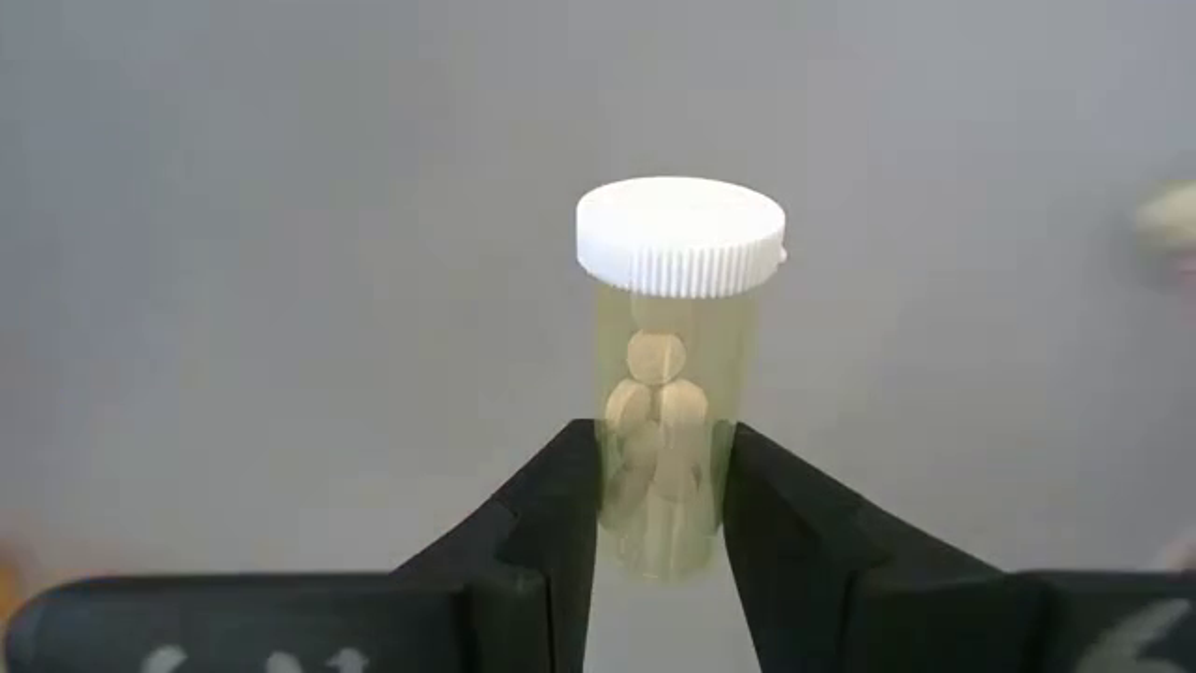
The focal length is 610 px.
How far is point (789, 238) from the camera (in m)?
0.175
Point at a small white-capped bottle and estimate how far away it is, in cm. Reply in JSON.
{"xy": [679, 234], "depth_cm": 7.1}
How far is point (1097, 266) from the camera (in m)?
0.200
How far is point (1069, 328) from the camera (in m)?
0.206
